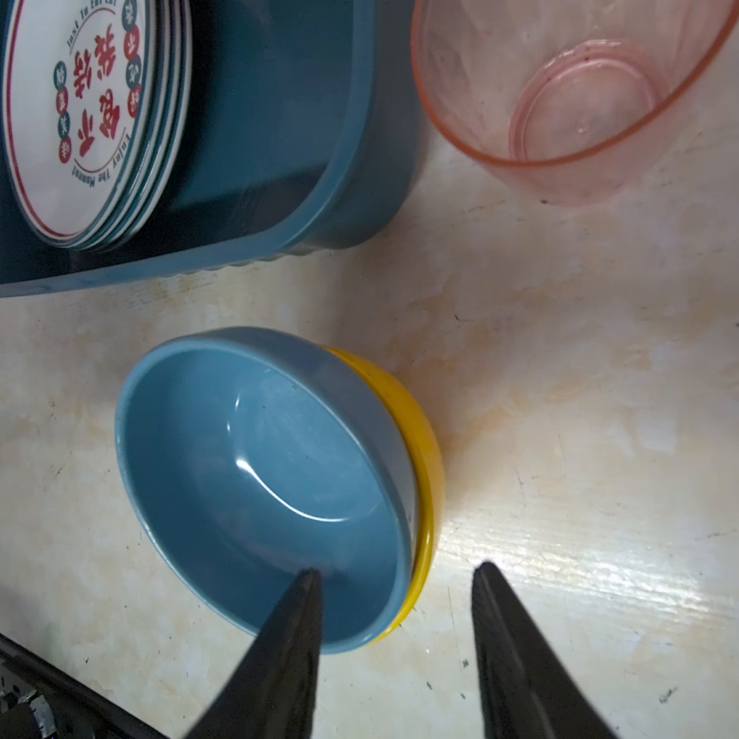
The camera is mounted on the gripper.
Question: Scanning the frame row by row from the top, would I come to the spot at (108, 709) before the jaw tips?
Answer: no

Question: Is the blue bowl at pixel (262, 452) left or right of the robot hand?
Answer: left

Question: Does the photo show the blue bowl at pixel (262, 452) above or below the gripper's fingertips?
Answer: above

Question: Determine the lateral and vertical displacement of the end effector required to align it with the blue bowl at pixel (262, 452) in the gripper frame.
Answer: left by 5.6 cm; down by 3.0 cm

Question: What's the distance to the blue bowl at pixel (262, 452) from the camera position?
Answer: 17.9 cm

